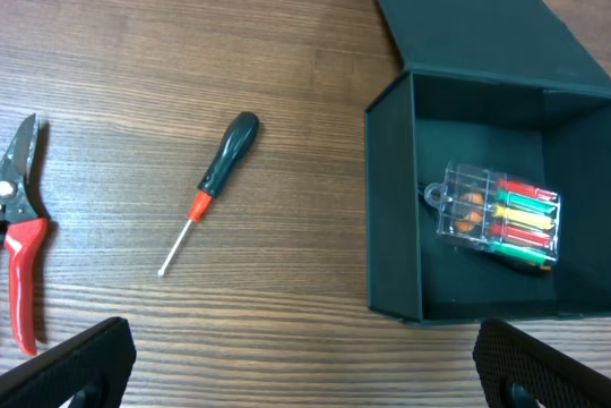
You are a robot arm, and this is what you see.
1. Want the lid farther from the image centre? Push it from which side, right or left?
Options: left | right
left
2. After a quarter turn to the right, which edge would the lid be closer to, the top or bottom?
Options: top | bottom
bottom
